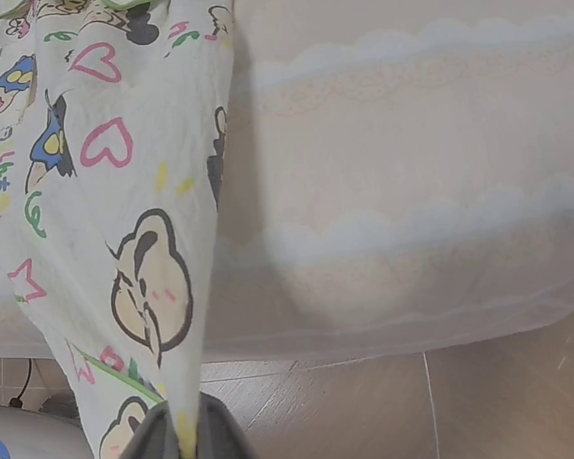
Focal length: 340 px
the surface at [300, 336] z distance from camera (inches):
6.3
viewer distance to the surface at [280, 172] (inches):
5.2
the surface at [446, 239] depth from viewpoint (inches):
5.2
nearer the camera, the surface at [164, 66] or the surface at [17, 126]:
surface at [164, 66]
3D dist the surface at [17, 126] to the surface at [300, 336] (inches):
7.2
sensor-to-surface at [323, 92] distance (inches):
5.5
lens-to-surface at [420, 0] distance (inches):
5.9
